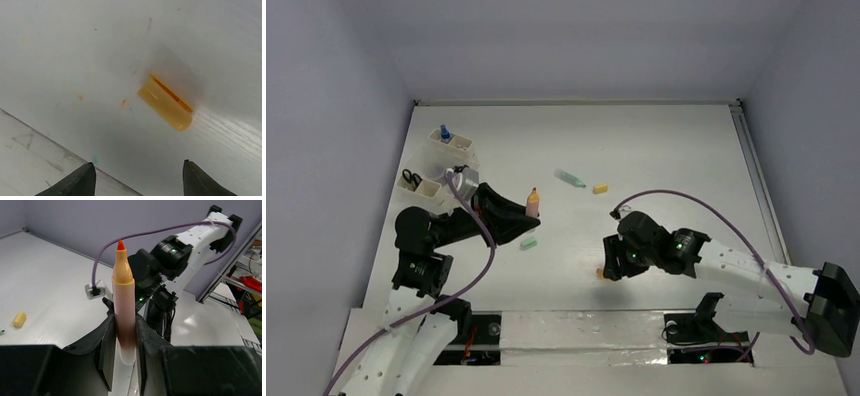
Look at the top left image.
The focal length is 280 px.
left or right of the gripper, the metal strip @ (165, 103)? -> Right.
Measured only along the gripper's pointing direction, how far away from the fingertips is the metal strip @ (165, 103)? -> Around 5.6 cm.
